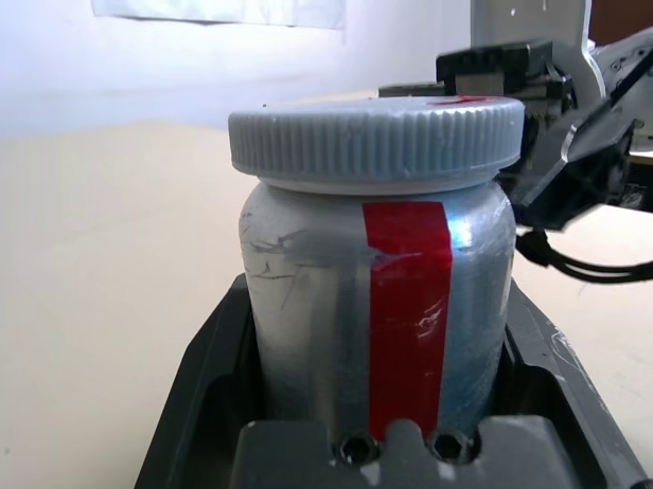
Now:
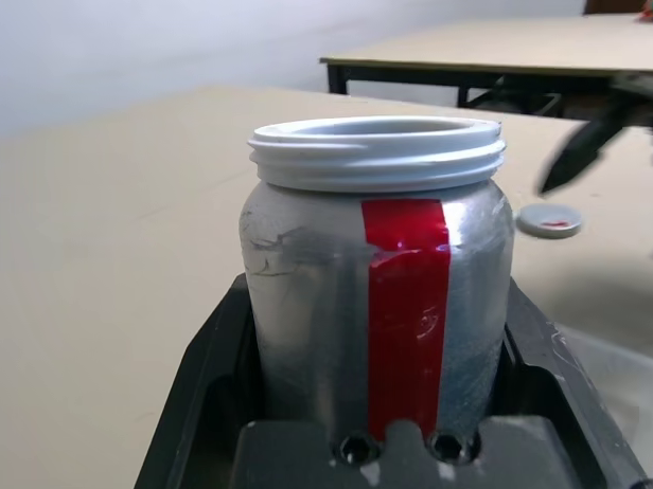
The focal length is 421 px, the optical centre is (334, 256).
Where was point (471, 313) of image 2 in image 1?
on the gripper
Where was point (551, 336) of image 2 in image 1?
on the gripper
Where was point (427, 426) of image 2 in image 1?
on the gripper
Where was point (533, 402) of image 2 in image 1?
on the gripper
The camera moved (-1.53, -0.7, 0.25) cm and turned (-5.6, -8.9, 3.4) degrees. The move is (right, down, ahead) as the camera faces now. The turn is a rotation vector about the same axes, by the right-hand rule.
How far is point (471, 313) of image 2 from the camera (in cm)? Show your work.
Match in image 1: it moves with the camera, so can't triangulate
Depth by eye ≈ 7.2 cm
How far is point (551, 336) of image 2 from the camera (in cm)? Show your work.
Match in image 1: it moves with the camera, so can't triangulate
Depth by eye ≈ 8.2 cm
